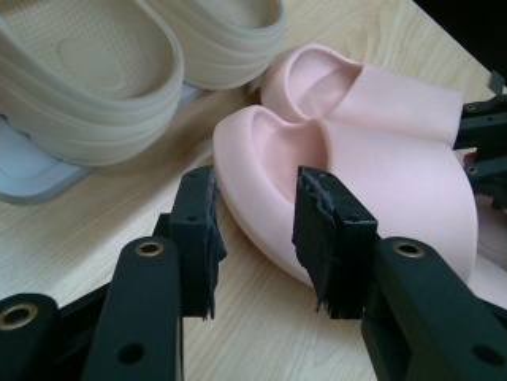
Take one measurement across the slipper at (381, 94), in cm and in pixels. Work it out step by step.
True span: about 13.6 cm
Endpoints: (263, 77), (462, 106)
Apparent span = sqrt((462 - 263)^2 + (106 - 77)^2) = 201 px
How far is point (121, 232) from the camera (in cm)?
19.5
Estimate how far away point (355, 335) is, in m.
0.221
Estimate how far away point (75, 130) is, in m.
0.163
